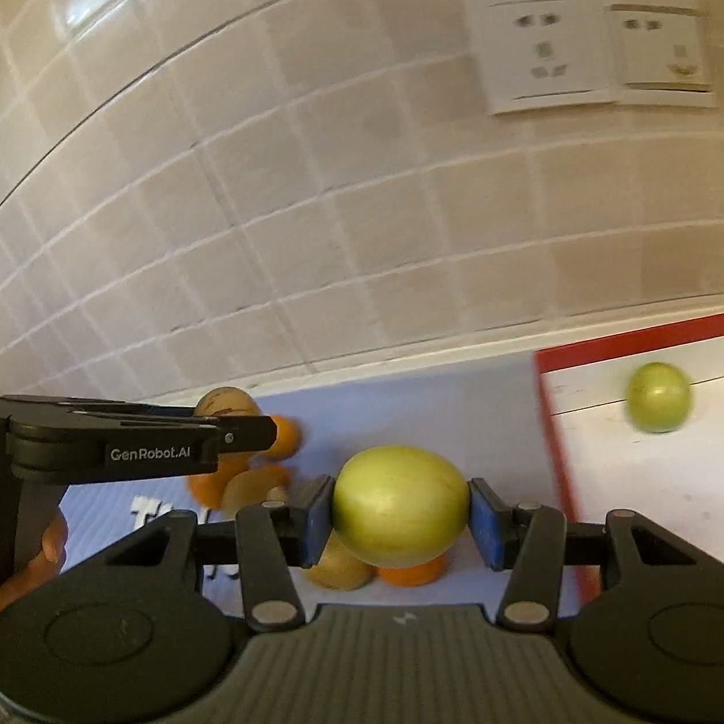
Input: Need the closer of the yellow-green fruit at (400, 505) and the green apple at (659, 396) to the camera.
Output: the yellow-green fruit
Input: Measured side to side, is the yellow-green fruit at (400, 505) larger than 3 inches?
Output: no
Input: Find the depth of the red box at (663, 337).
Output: 10.6 inches
